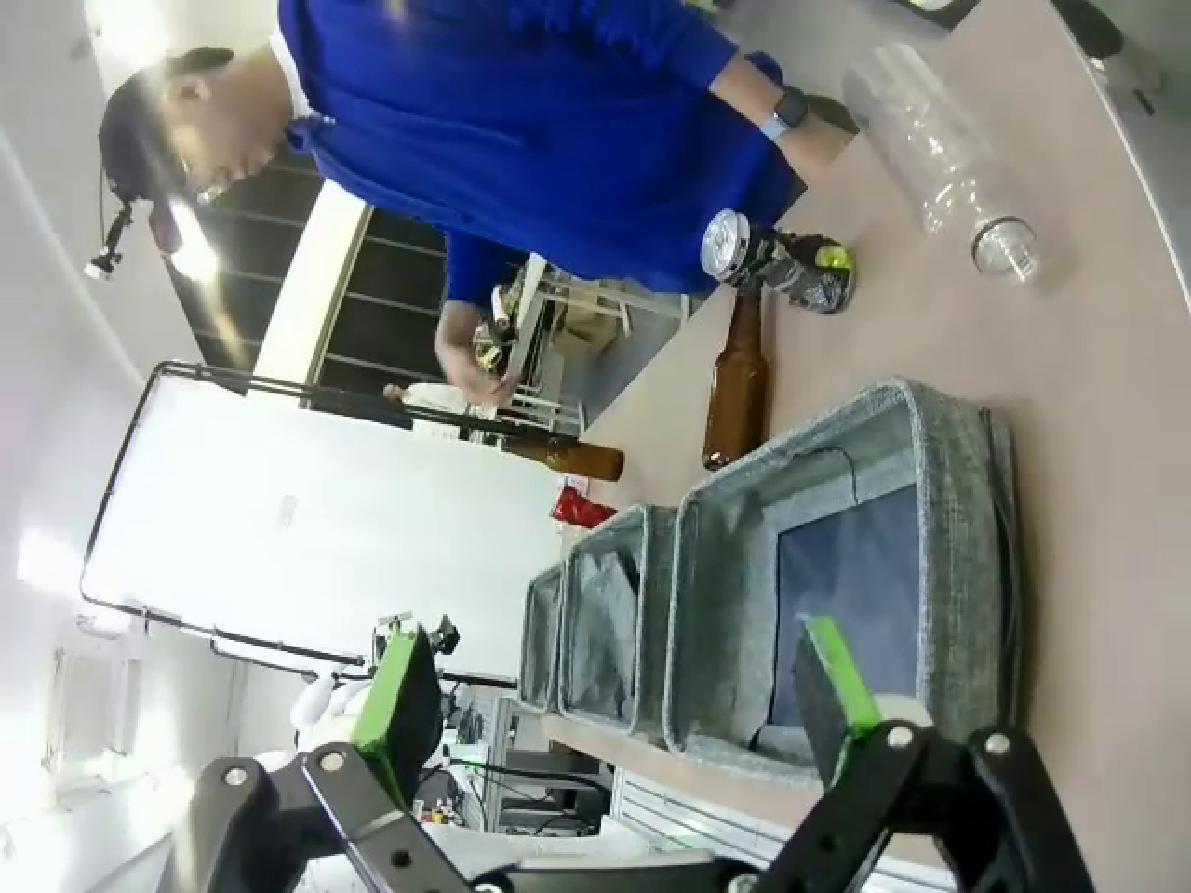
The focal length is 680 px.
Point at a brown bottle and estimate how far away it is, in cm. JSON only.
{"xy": [734, 436], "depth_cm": 62.5}
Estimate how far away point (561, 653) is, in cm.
83.1
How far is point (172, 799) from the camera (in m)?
3.053
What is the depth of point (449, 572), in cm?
223.3
